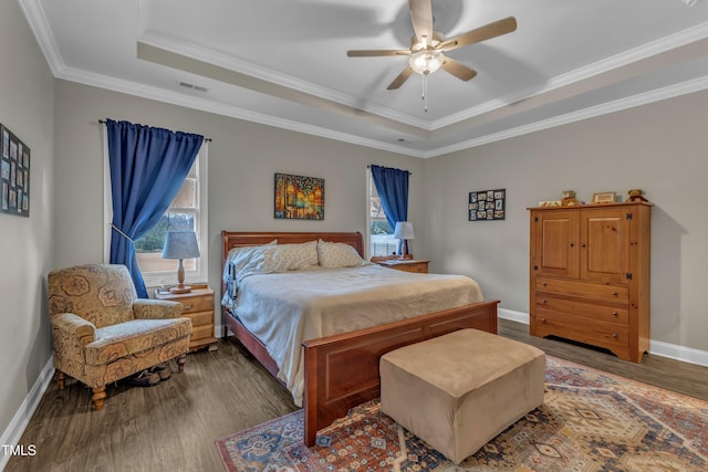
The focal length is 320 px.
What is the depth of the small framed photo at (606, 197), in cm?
365.8
